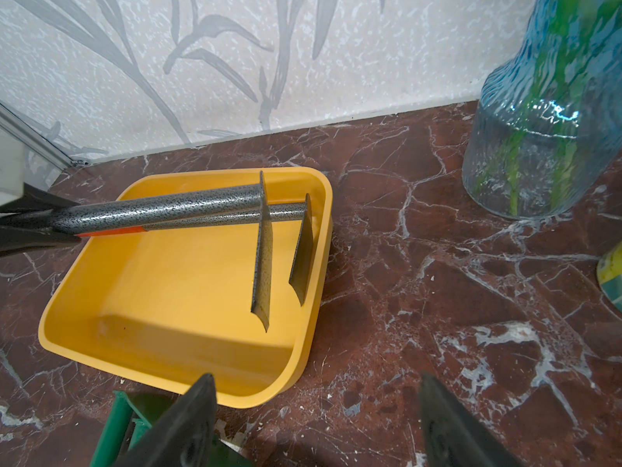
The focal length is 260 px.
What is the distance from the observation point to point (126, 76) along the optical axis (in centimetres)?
50.9

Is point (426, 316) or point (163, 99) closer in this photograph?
point (426, 316)

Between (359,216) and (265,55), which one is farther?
(265,55)

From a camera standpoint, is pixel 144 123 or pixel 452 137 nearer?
pixel 452 137

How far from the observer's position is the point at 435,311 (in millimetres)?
274

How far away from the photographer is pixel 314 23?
0.396 metres

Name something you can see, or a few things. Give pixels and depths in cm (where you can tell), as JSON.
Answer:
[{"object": "red handle", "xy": [120, 231]}, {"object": "storage box", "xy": [176, 315], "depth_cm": 36.0}]

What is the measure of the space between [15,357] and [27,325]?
0.048 metres

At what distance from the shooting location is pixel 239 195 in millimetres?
212

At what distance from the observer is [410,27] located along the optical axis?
381 millimetres

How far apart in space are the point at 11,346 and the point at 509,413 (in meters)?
0.681

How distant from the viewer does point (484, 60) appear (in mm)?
399

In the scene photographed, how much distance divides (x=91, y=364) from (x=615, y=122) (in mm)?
515

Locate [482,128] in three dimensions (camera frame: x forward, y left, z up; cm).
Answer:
(26.2, -17.3, 9.9)

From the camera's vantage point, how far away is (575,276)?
0.254m

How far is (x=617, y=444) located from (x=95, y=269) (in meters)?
0.584

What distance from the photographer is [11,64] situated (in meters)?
0.518

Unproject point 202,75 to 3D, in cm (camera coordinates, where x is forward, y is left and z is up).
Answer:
(48.5, 19.9, 26.9)
